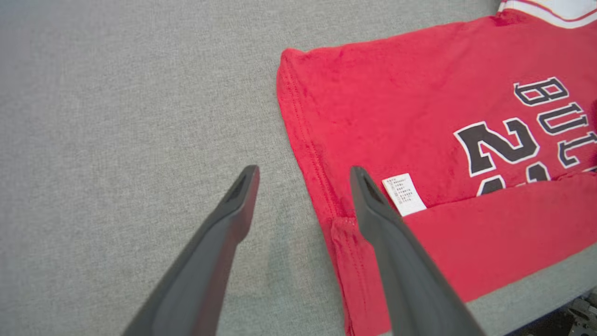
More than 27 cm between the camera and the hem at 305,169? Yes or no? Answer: no
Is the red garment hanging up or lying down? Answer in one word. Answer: Lying
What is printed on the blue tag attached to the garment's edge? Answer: The tag is white, with small printed text.
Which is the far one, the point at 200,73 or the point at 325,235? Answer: point at 200,73
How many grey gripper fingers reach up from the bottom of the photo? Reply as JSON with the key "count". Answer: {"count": 2}
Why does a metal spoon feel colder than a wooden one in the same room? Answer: Metal conducts heat away from your hand faster than wood does.
